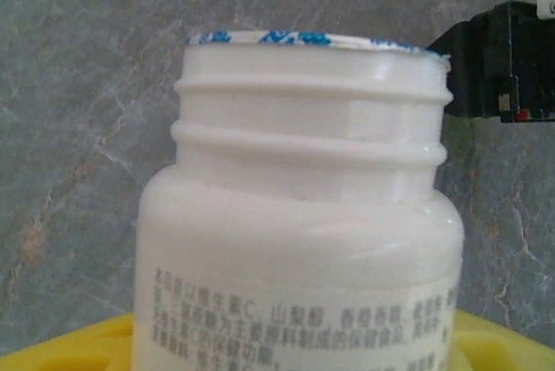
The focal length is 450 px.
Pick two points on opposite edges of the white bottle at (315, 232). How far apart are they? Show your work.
Real size ≈ 4.3 cm
Edge pixels: (138, 226), (462, 238)
Size in the image = √((462 − 138)² + (238 − 226)²) = 324 px
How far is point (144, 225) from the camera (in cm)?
6.0
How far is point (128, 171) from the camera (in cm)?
25.9
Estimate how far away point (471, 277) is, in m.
0.28
